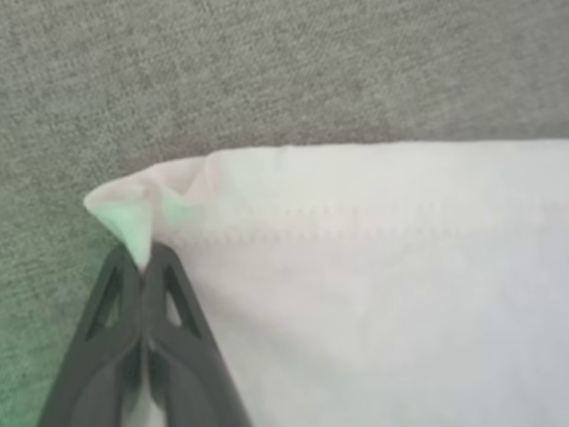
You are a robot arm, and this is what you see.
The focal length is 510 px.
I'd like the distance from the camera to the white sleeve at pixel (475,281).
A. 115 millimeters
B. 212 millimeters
A
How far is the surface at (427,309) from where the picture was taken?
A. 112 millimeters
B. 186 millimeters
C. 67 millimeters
A
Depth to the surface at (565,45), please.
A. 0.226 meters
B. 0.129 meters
B
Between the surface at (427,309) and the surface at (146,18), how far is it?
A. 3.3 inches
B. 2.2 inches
A
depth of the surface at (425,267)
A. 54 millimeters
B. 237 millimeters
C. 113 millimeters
C
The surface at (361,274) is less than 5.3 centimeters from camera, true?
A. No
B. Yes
A
